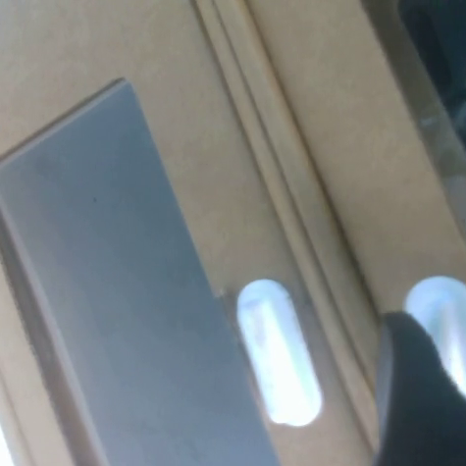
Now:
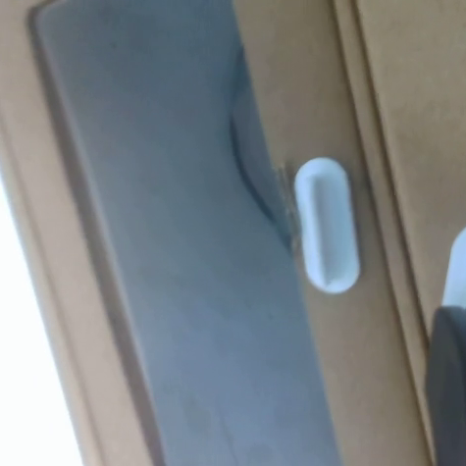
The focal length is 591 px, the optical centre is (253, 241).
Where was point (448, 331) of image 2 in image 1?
on the gripper
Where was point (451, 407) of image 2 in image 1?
on the gripper
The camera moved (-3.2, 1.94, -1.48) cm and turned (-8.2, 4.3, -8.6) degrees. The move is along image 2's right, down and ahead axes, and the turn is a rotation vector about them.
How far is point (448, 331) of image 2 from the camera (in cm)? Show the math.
Same point in image 1: it moves with the camera, so can't triangulate
Estimated depth ≈ 10.7 cm
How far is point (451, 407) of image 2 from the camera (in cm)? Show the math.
Same point in image 1: it moves with the camera, so can't triangulate
Estimated depth ≈ 10.1 cm
